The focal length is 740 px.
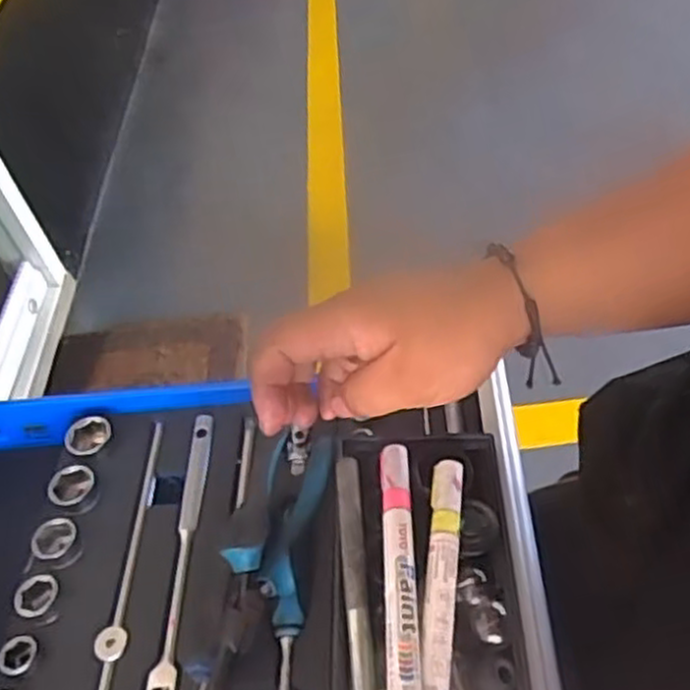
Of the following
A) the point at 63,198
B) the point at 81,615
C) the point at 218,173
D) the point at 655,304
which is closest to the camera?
the point at 655,304

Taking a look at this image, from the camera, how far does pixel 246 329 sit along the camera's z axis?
176.3 centimetres

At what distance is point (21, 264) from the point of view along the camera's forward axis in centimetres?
173.7

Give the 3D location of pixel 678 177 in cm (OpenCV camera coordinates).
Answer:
(17.8, -8.9, 37.6)

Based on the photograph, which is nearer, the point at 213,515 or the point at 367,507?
the point at 367,507

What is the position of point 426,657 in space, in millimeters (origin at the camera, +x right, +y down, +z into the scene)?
(38, 144, 349)

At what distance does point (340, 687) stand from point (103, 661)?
0.14m

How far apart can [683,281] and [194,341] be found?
57.56 inches

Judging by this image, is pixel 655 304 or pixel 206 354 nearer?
pixel 655 304

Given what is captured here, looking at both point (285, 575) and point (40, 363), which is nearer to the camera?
point (285, 575)

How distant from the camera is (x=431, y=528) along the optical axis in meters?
0.40

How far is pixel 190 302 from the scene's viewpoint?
220.0cm

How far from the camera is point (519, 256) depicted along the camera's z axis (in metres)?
0.36

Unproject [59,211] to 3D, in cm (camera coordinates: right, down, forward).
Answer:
(-80.4, -38.0, 216.1)

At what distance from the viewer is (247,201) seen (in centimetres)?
257.4

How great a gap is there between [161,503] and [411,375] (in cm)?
23.0

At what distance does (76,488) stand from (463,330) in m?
0.29

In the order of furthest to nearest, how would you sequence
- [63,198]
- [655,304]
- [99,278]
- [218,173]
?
[218,173]
[63,198]
[99,278]
[655,304]

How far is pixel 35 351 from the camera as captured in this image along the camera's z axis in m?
1.69

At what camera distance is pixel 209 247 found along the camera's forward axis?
233.5 cm

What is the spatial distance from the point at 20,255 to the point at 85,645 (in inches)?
58.31

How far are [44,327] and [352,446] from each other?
1.46 m

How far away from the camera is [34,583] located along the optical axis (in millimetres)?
456
